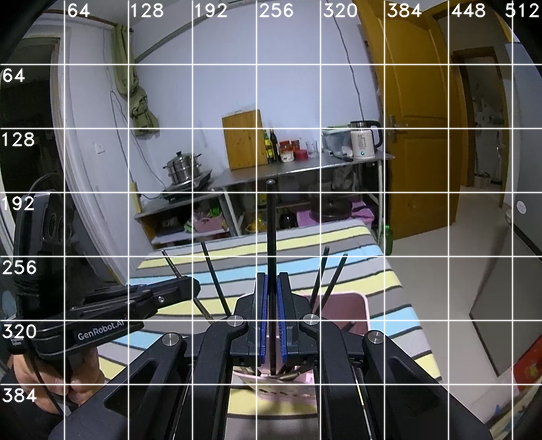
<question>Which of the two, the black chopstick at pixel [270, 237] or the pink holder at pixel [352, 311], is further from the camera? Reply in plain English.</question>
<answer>The pink holder, I'd say.</answer>
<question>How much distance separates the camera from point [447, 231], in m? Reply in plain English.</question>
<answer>Approximately 1.34 meters.</answer>
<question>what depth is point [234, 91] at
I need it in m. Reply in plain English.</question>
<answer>It's about 1.33 meters away.</answer>
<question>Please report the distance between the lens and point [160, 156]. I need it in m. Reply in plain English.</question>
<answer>It's 1.57 meters away.</answer>
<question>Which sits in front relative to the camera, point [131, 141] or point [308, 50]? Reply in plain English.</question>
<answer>Point [308, 50] is closer to the camera.</answer>
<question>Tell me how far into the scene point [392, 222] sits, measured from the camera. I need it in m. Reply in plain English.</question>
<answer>Roughly 1.38 meters from the viewpoint.</answer>
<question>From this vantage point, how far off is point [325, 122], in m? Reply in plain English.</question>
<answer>1.40 meters or so.</answer>
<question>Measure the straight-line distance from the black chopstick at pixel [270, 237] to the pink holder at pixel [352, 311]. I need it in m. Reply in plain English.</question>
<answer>0.17 meters or so.</answer>
